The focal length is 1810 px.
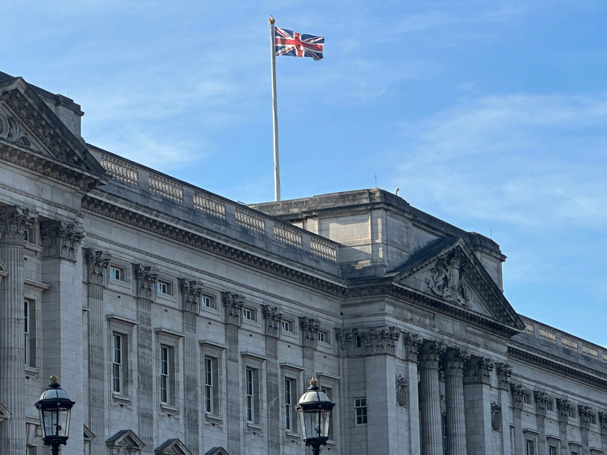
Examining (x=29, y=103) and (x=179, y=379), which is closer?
(x=29, y=103)

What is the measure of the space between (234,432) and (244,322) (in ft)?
16.2

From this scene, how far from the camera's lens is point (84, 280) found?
6686cm

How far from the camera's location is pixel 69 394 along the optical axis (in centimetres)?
6137

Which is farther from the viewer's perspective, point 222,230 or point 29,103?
point 222,230

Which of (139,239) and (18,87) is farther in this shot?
(139,239)

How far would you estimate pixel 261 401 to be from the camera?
78399 mm

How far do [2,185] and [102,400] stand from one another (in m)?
10.7

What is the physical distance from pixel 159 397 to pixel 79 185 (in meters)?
11.0

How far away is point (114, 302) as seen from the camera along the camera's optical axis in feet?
225

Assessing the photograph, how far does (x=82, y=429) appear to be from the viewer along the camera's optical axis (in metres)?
62.8

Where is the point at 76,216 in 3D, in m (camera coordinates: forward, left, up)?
(63.30, 7.96, 0.37)

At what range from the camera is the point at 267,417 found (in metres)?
78.7

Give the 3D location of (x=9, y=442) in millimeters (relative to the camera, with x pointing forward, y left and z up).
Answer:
(58557, 9498, -6965)

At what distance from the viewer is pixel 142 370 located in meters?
69.9

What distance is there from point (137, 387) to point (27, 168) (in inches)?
476

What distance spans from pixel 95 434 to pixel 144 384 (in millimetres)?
4482

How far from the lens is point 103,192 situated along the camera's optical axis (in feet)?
220

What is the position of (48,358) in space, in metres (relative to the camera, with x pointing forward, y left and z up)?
(61.19, 8.63, -4.42)

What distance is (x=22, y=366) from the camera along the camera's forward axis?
2334 inches

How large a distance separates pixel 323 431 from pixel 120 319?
31.4 m
